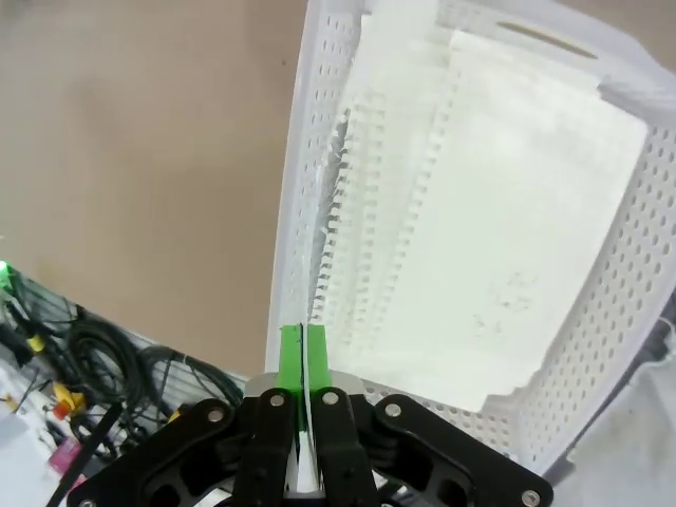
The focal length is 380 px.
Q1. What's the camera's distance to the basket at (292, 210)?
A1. Roughly 0.183 meters from the viewpoint.

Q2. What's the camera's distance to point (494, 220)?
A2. Roughly 0.233 meters from the viewpoint.

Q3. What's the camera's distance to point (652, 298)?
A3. Roughly 0.160 meters from the viewpoint.

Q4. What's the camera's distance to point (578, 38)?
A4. Roughly 0.125 meters from the viewpoint.

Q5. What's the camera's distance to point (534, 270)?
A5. Roughly 0.240 meters from the viewpoint.

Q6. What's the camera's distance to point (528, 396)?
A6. Roughly 0.280 meters from the viewpoint.

